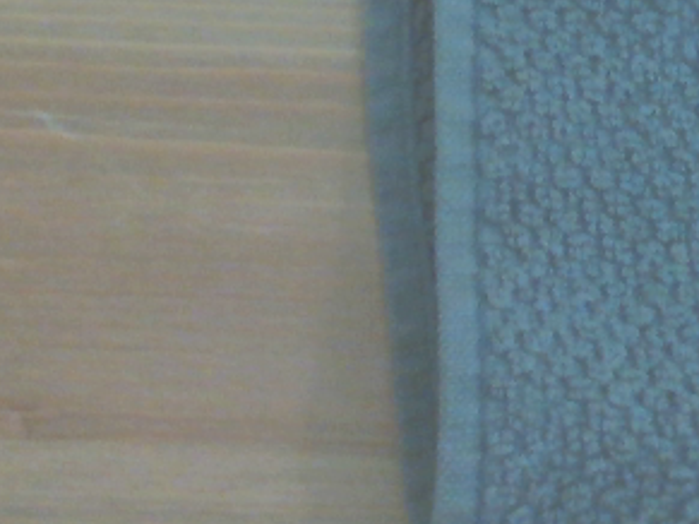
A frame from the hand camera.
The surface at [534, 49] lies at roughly 234 mm from the camera.
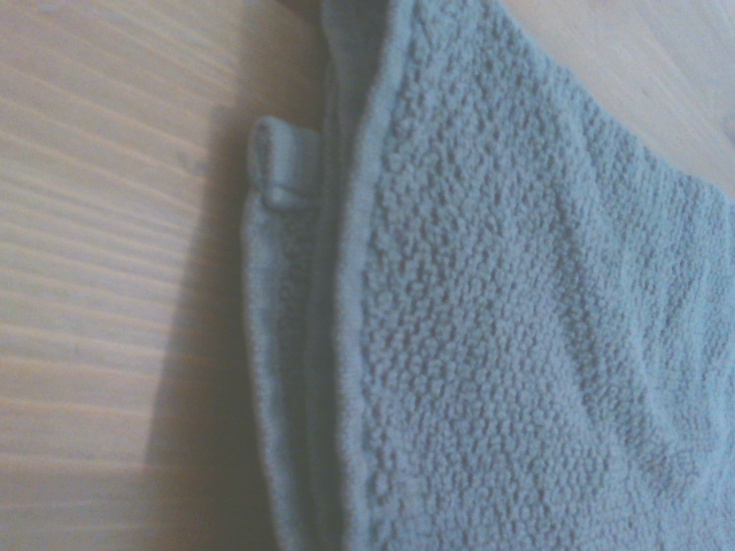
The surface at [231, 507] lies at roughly 127 mm from the camera.
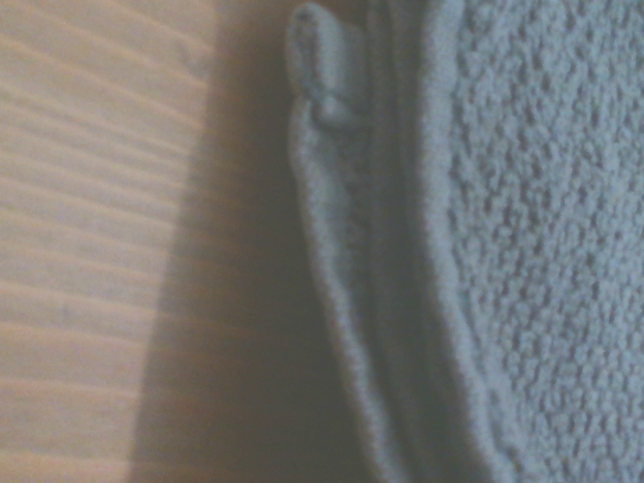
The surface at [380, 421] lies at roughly 111 mm from the camera.
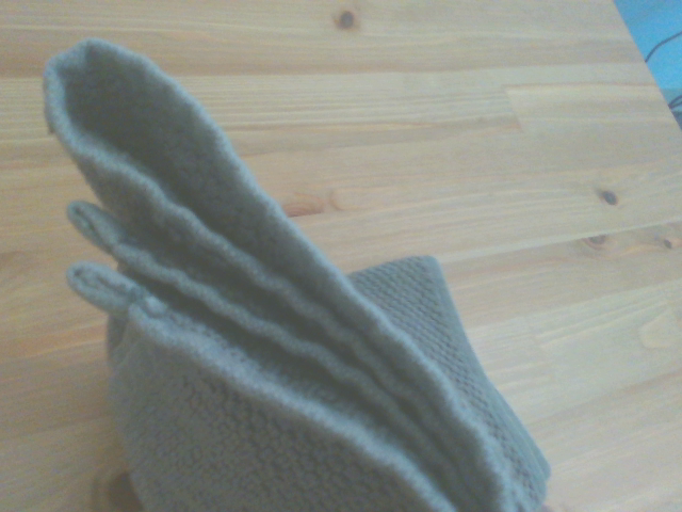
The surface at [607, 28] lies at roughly 637 mm from the camera.
